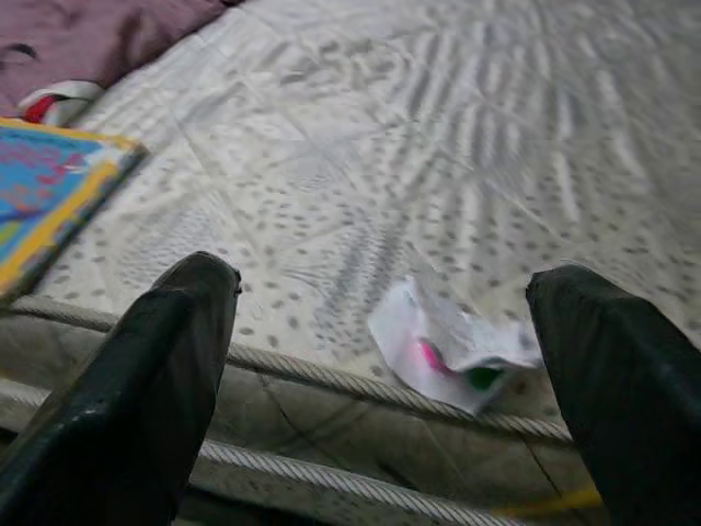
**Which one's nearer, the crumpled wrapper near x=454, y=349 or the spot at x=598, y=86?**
crumpled wrapper near x=454, y=349

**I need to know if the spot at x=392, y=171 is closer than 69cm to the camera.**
Yes.

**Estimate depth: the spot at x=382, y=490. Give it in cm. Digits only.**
26.1

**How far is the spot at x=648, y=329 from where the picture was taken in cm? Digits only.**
6.7

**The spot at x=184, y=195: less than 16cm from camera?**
No.

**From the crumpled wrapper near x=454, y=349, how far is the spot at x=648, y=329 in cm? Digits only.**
16.8

